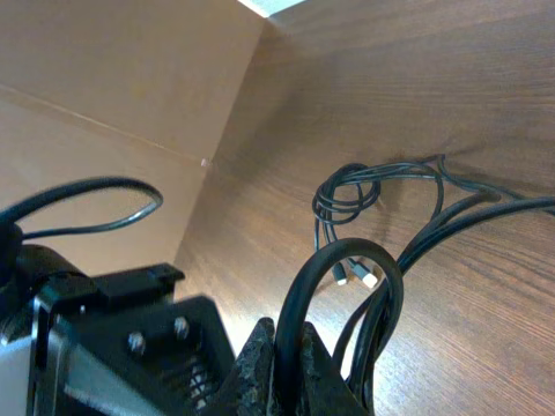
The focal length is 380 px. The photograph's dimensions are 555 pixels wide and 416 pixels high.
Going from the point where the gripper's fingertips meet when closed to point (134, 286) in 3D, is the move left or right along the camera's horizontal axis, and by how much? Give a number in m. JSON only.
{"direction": "left", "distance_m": 0.069}

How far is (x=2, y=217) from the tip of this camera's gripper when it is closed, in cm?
18.1

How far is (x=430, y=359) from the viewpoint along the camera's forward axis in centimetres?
35.9

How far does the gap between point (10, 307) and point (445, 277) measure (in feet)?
1.16

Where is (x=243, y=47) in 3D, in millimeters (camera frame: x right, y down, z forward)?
(-88, -414, 970)

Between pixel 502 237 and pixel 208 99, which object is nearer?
pixel 502 237

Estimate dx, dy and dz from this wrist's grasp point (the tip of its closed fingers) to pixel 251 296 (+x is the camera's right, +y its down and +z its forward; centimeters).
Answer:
(-4.8, 12.0, 56.5)

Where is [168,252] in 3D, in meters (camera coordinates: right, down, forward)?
(-0.292, 0.119, 1.018)

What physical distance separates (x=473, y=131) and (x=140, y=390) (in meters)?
0.39

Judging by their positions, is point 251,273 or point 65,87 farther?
point 65,87

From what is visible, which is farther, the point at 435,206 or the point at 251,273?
the point at 251,273

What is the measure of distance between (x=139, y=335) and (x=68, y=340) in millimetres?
25

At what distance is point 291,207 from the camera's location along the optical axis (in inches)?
25.09

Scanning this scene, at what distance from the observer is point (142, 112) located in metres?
0.90

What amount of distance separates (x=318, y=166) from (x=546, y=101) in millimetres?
328

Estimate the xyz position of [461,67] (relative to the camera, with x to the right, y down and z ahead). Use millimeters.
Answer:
(215, -164, 426)

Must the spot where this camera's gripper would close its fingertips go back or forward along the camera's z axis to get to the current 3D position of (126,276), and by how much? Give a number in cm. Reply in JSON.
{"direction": "forward", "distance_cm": 8.5}

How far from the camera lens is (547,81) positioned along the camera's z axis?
34.1 centimetres

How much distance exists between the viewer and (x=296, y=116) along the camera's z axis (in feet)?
2.34

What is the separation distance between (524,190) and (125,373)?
1.143 feet

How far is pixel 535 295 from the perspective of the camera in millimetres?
299

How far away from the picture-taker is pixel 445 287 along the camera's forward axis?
0.37m

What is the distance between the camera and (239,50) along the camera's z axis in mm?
968

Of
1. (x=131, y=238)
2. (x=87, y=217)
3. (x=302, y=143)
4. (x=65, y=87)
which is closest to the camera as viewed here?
(x=302, y=143)

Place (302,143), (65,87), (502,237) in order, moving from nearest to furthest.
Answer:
(502,237) → (302,143) → (65,87)

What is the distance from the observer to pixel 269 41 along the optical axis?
0.94 m

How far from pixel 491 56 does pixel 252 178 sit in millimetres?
496
